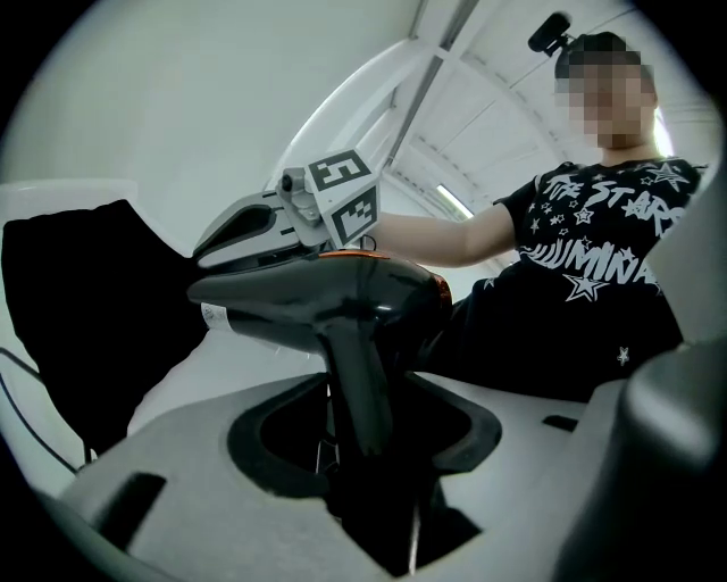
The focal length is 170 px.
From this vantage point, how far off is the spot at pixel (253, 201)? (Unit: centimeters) 15.8 cm
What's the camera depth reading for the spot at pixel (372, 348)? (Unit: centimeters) 10.2 cm
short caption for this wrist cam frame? Person operating a gripper beside a hair dryer
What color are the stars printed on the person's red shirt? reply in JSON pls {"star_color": "white", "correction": "the shirt is black, not red"}
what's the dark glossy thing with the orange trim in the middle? a hair dryer
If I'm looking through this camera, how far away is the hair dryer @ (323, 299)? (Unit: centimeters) 10.9 cm
